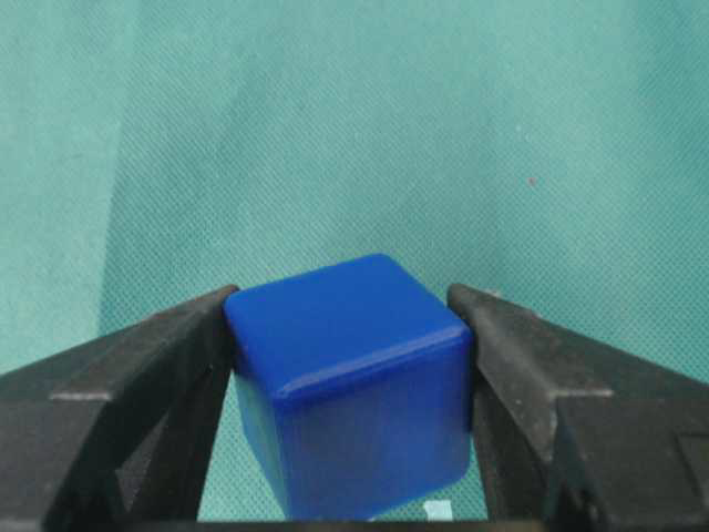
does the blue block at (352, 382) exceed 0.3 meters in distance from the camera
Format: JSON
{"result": false}
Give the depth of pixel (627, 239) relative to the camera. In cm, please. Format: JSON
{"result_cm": 22}
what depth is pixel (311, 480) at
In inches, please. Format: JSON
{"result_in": 5}
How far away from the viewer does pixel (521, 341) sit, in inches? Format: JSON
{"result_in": 4}
